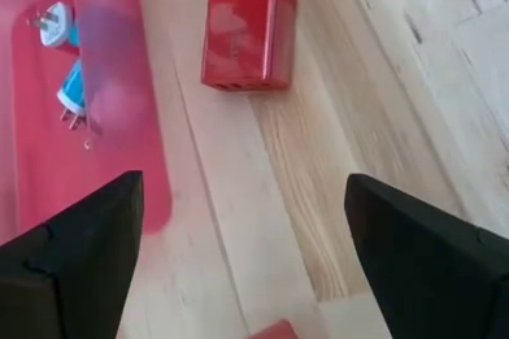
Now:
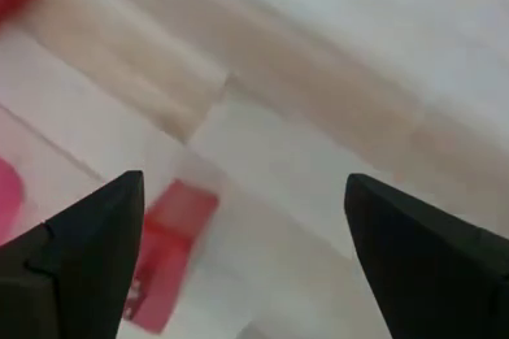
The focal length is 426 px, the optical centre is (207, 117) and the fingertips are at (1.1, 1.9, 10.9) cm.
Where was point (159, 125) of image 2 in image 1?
[307, 267]
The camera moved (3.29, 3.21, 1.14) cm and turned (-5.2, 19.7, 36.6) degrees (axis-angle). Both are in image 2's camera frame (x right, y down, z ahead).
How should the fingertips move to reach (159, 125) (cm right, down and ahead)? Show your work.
Match in image 1: (307, 267)
Lens distortion: small
With the camera's turn undone = (307, 267) rotated by (5.2, -19.7, -36.6) degrees = (221, 182)
Shift in x = 221 − 159 = 62 px
Pixels from centre = 221 − 207 = 14 px
Depth = (focal length × move right − pixels from centre × move ahead) / shift = (426 × 3.29 − 14 × 1.14) / 62 = (1401.54 − 15.96) / 62 = 1385.58 / 62 = 22.3 cm
Right of the camera = (x − centre x) × depth / focal length = (159 − 207) × 22.3 / 426 = -2.5 cm
Down from the camera = (y − centre y) × depth / focal length = (125 − 117) × 22.3 / 426 = 0.4 cm
From the fingertips = (right, down, depth) − fingertips = (-2.5, 0.4, 22.3) − (1.1, 1.9, 10.9) = (-3.6, -1.5, 11.4) cm
If I closed now, would that point be between the fingertips? no
